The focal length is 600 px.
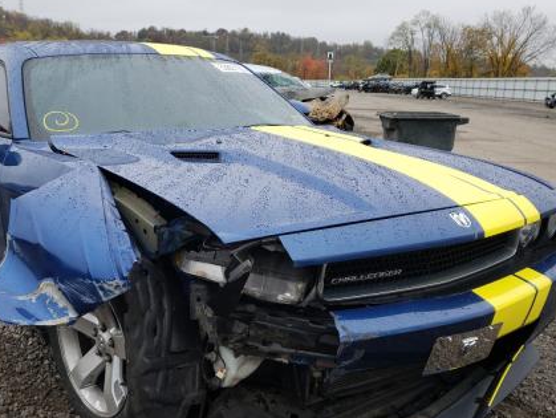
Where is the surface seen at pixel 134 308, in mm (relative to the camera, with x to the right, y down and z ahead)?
(-416, 289, 1701)

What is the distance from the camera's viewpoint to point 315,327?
5.18 feet

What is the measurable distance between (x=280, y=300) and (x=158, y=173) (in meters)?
0.60

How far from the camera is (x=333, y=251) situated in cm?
156

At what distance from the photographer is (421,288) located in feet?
5.83

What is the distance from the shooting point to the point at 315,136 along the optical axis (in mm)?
2844

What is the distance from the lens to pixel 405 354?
166 centimetres

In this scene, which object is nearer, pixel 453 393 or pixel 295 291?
pixel 295 291

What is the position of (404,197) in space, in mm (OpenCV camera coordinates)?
(393, -36, 1909)

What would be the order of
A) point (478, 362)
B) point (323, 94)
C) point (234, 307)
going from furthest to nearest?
point (323, 94)
point (478, 362)
point (234, 307)

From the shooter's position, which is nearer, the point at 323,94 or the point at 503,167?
the point at 503,167

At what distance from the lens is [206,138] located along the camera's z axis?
2.50m

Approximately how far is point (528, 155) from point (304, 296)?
435 inches

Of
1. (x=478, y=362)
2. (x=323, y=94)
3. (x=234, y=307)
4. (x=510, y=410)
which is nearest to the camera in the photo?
(x=234, y=307)

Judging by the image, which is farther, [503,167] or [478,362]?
[503,167]

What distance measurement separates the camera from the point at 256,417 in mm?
1806

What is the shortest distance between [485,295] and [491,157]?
9.73 meters

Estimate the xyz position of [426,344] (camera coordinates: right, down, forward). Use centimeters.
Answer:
(41, 38, 167)

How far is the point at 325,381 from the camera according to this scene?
168 centimetres

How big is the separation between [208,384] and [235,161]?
79 centimetres

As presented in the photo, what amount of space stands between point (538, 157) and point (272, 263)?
36.0 feet

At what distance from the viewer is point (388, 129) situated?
245 inches

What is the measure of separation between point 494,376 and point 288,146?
3.82 feet
